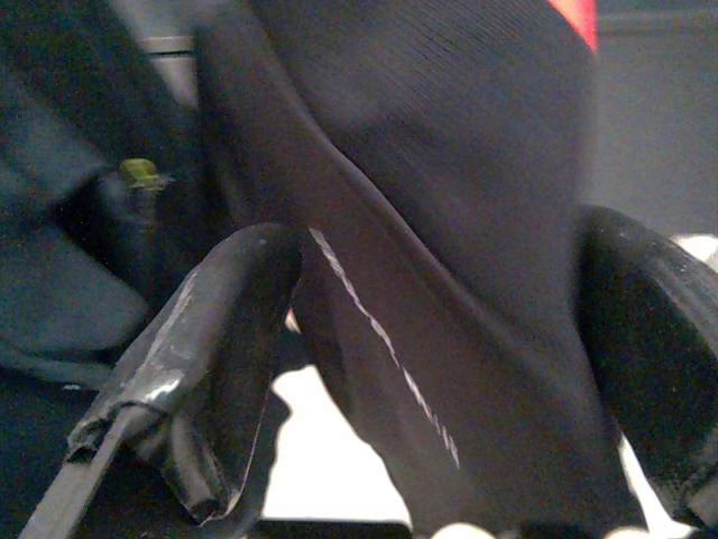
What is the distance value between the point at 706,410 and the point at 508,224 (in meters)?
0.04

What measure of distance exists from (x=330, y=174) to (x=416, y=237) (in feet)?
0.08

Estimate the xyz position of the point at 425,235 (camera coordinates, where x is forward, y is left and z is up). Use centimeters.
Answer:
(8.0, -1.2, 0.6)

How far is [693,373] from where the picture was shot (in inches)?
2.43

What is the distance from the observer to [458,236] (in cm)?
7.6

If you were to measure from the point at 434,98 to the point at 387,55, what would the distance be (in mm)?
12

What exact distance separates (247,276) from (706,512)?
72 millimetres

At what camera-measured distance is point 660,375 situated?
0.224 feet

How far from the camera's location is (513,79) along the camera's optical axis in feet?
0.22

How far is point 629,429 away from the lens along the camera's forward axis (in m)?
0.07

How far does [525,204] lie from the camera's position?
0.07 meters

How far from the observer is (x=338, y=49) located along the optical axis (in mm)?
81

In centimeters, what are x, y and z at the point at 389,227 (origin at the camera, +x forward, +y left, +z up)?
(8.5, -0.6, 0.7)

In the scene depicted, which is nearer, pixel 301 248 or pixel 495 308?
pixel 495 308

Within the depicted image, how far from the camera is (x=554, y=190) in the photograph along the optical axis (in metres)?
0.07

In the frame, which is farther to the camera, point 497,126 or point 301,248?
point 301,248

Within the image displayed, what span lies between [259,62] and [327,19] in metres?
0.02

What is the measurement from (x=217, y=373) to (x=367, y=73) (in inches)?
2.17

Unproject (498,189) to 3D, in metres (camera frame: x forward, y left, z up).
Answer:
(0.072, -0.022, 0.012)

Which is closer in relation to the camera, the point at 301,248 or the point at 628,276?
the point at 628,276

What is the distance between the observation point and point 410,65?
0.07 metres
